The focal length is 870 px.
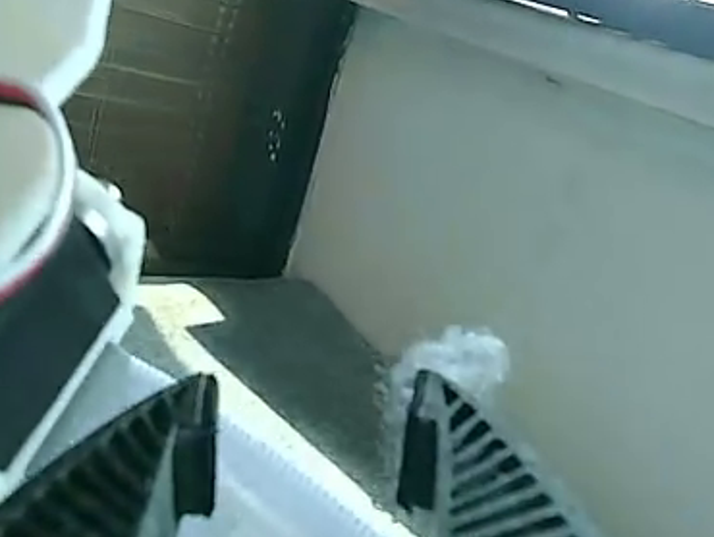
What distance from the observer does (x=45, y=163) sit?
10.6 centimetres

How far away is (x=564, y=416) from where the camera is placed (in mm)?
558

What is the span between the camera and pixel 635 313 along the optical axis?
521mm

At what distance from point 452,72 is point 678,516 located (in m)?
0.320

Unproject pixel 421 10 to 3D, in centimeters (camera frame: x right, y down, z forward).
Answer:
(4.5, -18.1, 61.0)

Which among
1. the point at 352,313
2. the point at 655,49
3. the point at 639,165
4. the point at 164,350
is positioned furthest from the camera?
the point at 352,313

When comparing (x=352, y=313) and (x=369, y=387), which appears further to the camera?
(x=352, y=313)

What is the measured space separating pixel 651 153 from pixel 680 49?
69 mm

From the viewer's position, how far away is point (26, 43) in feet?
0.384

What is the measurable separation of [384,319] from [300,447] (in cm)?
17.5

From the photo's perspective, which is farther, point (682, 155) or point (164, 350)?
point (164, 350)

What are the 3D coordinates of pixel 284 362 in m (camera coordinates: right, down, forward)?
(-0.052, 0.067, 0.622)

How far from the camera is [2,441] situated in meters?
0.117

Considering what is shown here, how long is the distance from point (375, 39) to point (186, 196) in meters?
0.202

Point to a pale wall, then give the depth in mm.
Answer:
[606,271], 534 mm

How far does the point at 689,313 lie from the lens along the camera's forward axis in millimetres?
496

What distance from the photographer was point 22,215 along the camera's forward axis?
0.332 feet

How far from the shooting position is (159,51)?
66.1 centimetres
